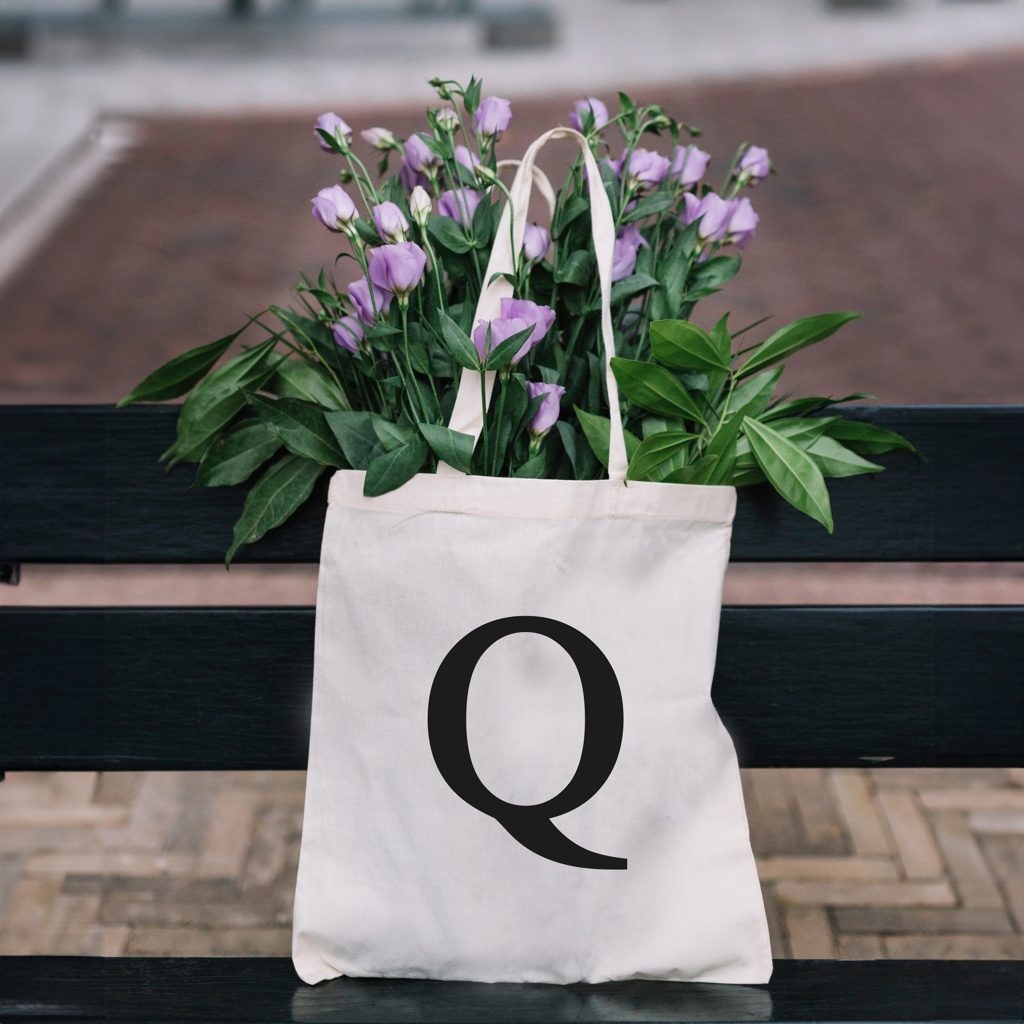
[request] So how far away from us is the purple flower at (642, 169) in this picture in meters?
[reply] 1.187 m
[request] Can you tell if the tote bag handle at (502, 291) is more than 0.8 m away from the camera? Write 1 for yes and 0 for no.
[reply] 1
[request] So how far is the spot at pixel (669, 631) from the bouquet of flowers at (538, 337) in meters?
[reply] 0.252 m
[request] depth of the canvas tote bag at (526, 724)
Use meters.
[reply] 1.133 m
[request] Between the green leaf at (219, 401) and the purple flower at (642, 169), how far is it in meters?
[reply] 0.401 m
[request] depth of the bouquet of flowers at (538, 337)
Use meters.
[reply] 1.123 m
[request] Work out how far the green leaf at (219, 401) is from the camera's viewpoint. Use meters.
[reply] 1.216 m
